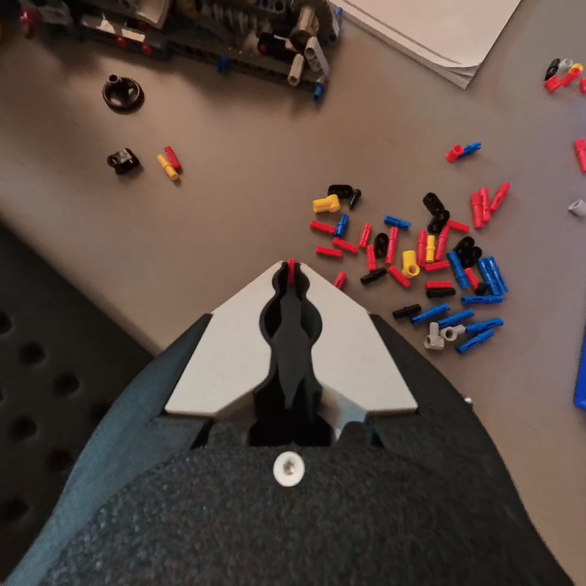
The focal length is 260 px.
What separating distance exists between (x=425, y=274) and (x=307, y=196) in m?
0.089

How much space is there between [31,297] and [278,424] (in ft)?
0.455

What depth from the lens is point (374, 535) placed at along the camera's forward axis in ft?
0.137

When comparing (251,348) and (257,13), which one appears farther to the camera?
(257,13)

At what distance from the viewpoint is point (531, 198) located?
0.173m

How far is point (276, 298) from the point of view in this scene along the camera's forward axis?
0.105 meters

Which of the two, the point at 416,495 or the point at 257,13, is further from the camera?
the point at 257,13

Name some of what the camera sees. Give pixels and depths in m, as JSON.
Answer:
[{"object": "black wheel hub", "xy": [122, 92], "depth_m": 0.164}]

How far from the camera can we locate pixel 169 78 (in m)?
0.170

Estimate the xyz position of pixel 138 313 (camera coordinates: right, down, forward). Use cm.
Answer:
(-8.6, 1.1, 14.4)

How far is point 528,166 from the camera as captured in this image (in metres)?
0.177

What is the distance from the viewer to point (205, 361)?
0.253ft

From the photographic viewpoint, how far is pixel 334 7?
0.606ft

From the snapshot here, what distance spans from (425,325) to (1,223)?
0.251 m

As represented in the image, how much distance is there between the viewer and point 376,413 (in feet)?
0.208

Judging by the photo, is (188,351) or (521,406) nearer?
(188,351)

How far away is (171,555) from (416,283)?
0.520 feet

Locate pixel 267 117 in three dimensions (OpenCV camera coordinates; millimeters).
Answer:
(-17, -117, 169)
